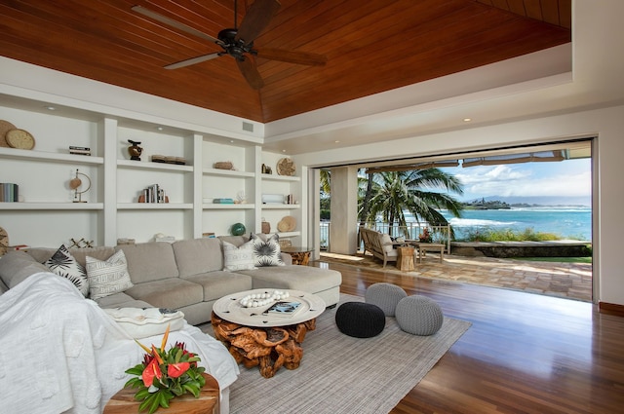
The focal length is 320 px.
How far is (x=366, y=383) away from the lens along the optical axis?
238cm

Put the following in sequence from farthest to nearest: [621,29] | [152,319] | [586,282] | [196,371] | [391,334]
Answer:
1. [586,282]
2. [391,334]
3. [621,29]
4. [152,319]
5. [196,371]

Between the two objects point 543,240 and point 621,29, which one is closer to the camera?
point 621,29

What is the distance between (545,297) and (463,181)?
11.0 m

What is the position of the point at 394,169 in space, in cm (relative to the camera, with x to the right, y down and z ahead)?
(233, -108, 896)

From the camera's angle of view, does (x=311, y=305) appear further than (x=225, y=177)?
No

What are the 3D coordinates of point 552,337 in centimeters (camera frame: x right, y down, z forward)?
(244, 133, 321)

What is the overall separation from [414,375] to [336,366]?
62 cm

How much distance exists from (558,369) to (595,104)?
11.0 feet

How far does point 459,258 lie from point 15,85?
367 inches

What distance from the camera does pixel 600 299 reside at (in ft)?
13.6

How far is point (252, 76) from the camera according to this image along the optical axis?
10.4 ft

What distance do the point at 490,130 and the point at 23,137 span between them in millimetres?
6444

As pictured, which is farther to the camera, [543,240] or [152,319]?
[543,240]

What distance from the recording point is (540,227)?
47.1 feet

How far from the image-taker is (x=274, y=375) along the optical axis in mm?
2486

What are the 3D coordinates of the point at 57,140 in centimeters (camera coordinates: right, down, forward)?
(-349, -91, 433)

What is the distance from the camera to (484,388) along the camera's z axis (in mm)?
2344

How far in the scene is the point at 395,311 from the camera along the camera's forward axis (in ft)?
12.0

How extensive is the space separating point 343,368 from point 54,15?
4591mm

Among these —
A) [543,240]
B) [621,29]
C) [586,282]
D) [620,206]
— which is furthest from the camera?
[543,240]

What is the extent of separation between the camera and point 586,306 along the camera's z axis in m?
4.21

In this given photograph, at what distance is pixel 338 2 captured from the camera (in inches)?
135
